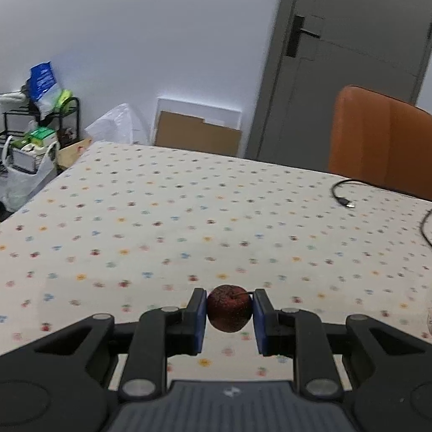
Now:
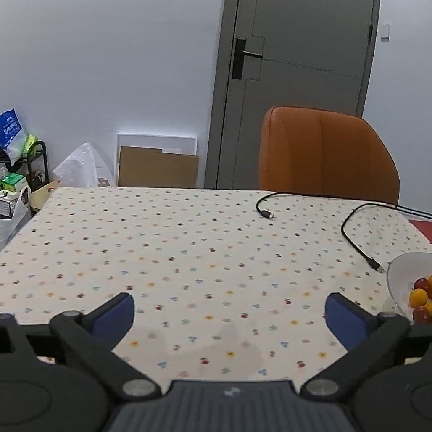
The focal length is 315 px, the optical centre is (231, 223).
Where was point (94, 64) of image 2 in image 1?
[141, 23]
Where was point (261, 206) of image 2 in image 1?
[337, 193]
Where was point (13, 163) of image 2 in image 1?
[43, 117]
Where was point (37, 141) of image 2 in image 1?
[71, 97]
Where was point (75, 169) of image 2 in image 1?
[110, 129]
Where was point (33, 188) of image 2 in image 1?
[62, 145]
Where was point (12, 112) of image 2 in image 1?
[48, 65]
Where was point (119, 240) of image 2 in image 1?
[176, 211]
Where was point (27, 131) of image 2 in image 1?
[62, 85]
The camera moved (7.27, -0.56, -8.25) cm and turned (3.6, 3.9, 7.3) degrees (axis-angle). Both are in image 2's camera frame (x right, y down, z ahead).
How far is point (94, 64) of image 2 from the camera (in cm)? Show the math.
Same point in image 1: (141, 23)
Lens distortion: too large to triangulate
Depth by eye ≈ 146.9 cm
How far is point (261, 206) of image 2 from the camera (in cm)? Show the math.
Same point in image 1: (337, 193)
Lens distortion: too large to triangulate
Depth by eye ≈ 56.2 cm
